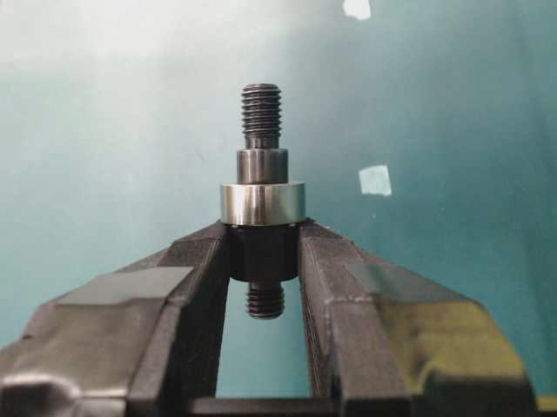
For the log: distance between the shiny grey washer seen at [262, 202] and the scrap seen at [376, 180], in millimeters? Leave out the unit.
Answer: 83
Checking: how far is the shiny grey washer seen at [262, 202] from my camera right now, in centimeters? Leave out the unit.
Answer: 14.9
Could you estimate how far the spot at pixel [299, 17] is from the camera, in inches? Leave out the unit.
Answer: 9.5
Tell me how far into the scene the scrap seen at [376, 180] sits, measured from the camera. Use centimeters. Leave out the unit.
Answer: 21.9
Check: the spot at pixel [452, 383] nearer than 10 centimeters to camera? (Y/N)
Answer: Y
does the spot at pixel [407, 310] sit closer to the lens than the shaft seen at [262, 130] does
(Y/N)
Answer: Y
